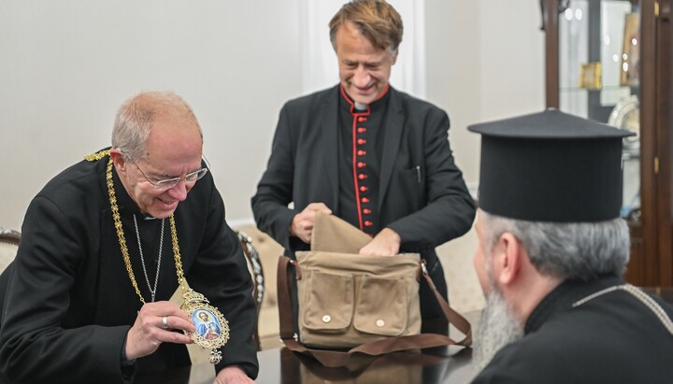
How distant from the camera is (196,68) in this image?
5199mm

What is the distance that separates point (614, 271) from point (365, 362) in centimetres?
115

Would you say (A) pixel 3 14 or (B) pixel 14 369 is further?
(A) pixel 3 14

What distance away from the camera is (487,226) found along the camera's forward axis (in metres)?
1.91

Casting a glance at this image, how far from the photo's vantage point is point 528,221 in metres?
1.82

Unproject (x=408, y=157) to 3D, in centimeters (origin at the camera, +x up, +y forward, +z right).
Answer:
(12, 346, 26)

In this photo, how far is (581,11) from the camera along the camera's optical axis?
251 inches

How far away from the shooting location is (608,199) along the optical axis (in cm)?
184

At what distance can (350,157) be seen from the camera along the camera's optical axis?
3.51 m

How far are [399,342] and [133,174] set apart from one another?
0.97 meters

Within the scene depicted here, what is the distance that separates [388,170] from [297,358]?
81 centimetres

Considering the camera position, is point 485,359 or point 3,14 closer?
point 485,359

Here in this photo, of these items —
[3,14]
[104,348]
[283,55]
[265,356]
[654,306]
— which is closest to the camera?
[654,306]

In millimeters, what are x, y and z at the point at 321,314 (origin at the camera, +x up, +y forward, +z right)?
(-375, 2986, -47)

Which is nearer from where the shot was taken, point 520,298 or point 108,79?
point 520,298

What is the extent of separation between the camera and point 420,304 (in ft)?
11.0

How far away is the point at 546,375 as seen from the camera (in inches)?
65.4

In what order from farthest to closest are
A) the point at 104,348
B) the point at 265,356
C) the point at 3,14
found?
the point at 3,14, the point at 265,356, the point at 104,348

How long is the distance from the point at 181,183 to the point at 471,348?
1069mm

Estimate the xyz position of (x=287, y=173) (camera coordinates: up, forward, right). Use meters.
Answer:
(0.07, 3.54, -0.18)

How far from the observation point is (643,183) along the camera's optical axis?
6180 millimetres

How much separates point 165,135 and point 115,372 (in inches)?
23.3

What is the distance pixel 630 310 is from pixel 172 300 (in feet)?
7.53
